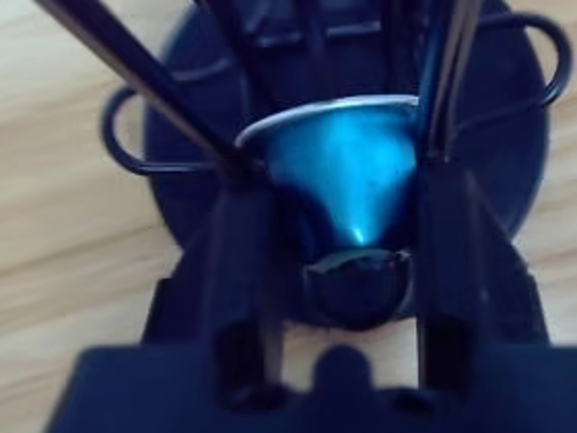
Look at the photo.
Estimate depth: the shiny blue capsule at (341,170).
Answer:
10.0 centimeters
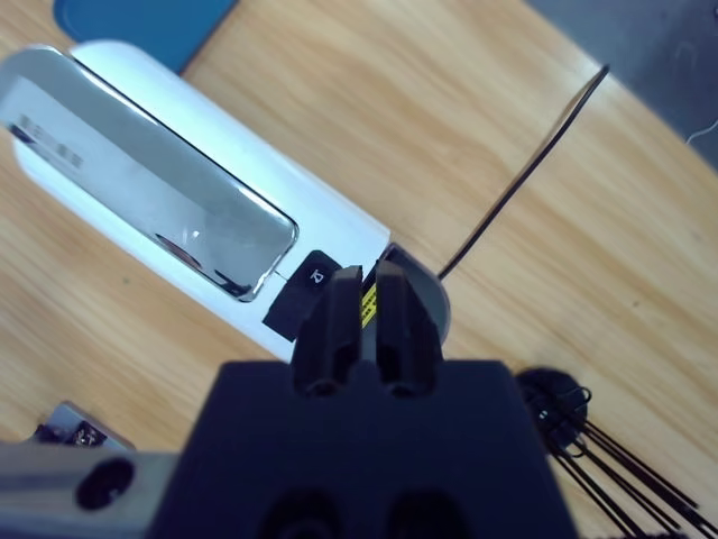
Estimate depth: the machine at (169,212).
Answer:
16.3 centimeters
